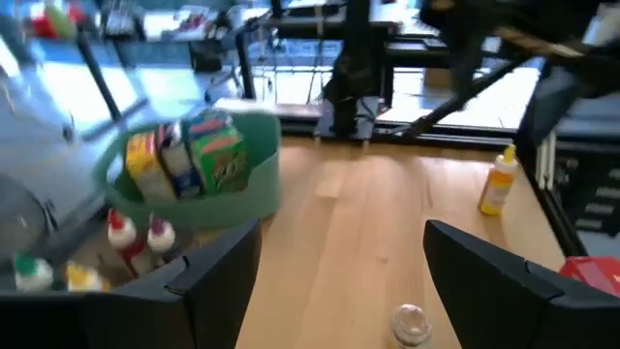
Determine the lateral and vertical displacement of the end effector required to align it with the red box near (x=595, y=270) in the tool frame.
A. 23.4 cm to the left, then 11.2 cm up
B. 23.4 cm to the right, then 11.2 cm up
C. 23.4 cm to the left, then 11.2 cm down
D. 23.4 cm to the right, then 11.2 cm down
D
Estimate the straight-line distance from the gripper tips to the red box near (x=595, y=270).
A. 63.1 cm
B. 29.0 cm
B
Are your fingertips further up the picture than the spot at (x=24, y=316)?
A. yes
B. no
A
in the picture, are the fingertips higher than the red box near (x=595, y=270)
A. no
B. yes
B
